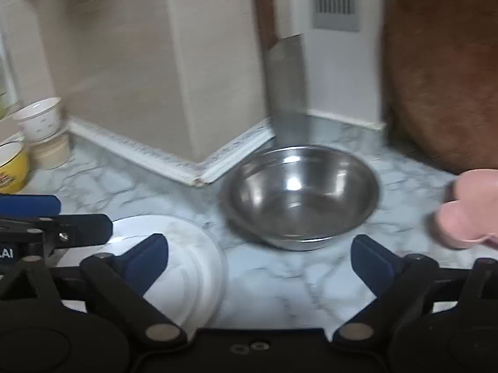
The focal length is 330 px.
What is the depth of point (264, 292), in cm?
32.4
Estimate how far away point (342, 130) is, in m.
0.535
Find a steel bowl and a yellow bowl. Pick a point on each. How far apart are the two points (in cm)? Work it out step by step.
Steel bowl: at (295, 196), depth ≈ 45.3 cm
Yellow bowl: at (2, 169), depth ≈ 45.8 cm
Gap across the image ≈ 51.8 cm
Depth gap = 45.8 - 45.3 = 0.5 cm
Distance = √(gap across the image² + depth gap²) = √(51.8² + 0.5²) = 51.8 cm
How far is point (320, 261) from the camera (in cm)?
35.3
